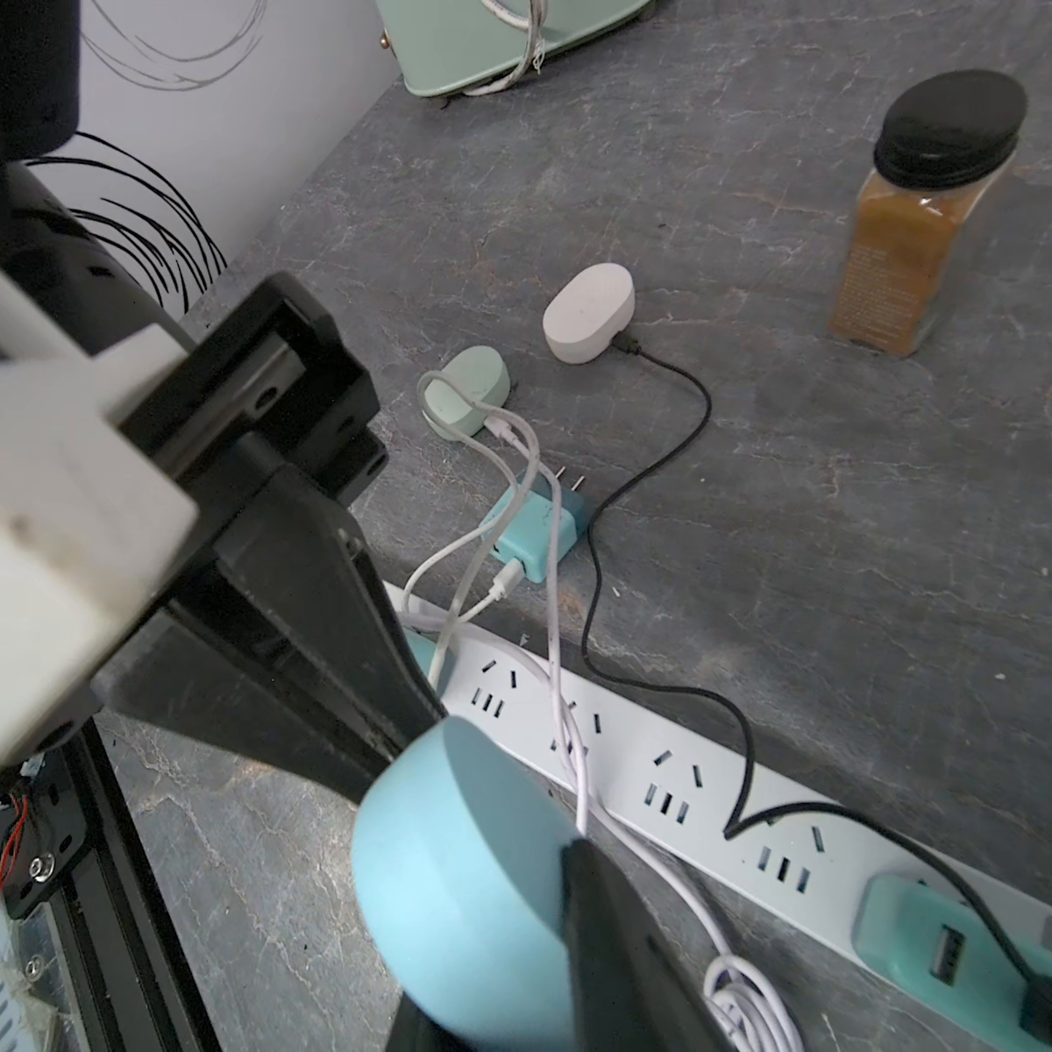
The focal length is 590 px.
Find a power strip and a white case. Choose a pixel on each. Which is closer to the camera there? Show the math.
Power strip: pixel (668, 773), depth ≈ 26.6 cm
White case: pixel (591, 313), depth ≈ 38.8 cm
Compare the depths: 26.6 < 38.8
Closer to the camera: power strip
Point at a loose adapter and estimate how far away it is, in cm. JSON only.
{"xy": [530, 538], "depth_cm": 32.2}
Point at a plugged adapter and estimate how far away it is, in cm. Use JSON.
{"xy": [939, 946], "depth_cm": 19.8}
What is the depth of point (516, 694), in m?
0.288
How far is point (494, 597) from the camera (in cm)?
31.3
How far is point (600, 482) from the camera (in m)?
0.347
